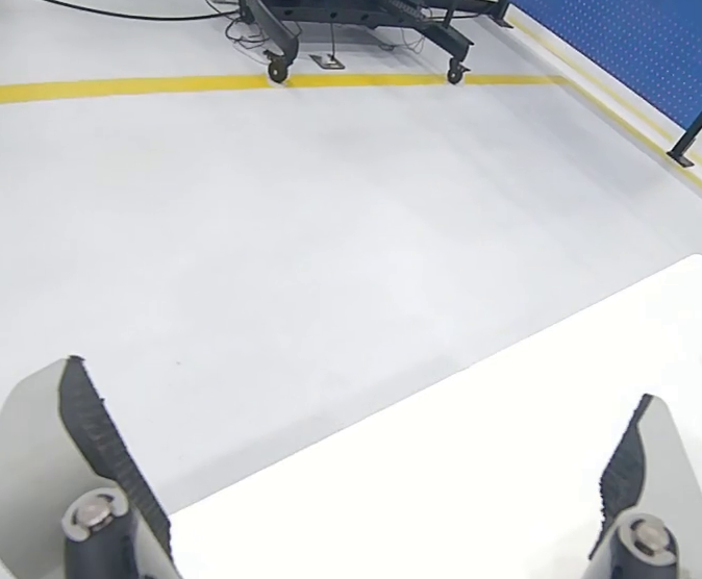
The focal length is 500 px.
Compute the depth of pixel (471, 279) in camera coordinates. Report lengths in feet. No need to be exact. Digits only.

5

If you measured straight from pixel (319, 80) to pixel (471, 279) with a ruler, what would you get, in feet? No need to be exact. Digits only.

4

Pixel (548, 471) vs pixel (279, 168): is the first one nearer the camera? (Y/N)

Y

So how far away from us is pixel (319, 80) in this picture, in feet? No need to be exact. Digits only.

7

